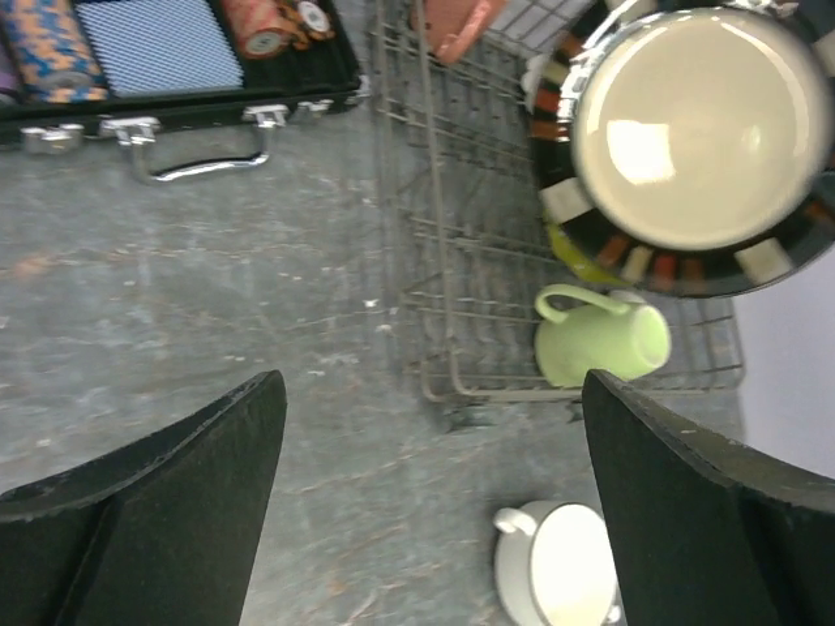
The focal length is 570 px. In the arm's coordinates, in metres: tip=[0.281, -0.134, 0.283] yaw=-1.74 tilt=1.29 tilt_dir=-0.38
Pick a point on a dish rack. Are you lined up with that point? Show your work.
Dish rack: at (476, 264)
Going straight down, the gripper lands at: (187, 461)
Error right in the picture ≈ 0.238 m
Error up in the picture ≈ 0.198 m
Picture right, in the arm's axes = (cos(yaw), sin(yaw)) = (cos(-1.74), sin(-1.74)) = (-0.168, -0.986)
Picture up, in the arm's axes = (-sin(yaw), cos(yaw)) = (0.986, -0.168)
Move = error right × picture right + error up × picture up = 0.238 × (-0.168, -0.986) + 0.198 × (0.986, -0.168) = (0.155, -0.268) m
New position = tip + move = (0.281, -0.134) + (0.155, -0.268) = (0.436, -0.402) m
Distance to move = √(0.155² + (-0.268)²) = 0.310 m
Lined up (within 0.02 m)? 0.310 ≥ 0.02, so no
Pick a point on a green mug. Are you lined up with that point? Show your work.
Green mug: at (607, 335)
Going straight down, the gripper lands at: (187, 461)
Error right in the picture ≈ 0.313 m
Error up in the picture ≈ 0.115 m
Picture right, in the arm's axes = (cos(yaw), sin(yaw)) = (cos(-1.74), sin(-1.74)) = (-0.168, -0.986)
Picture up, in the arm's axes = (-sin(yaw), cos(yaw)) = (0.986, -0.168)
Move = error right × picture right + error up × picture up = 0.313 × (-0.168, -0.986) + 0.115 × (0.986, -0.168) = (0.061, -0.328) m
New position = tip + move = (0.281, -0.134) + (0.061, -0.328) = (0.342, -0.462) m
Distance to move = √(0.061² + (-0.328)²) = 0.334 m
Lined up (within 0.02 m)? 0.334 ≥ 0.02, so no
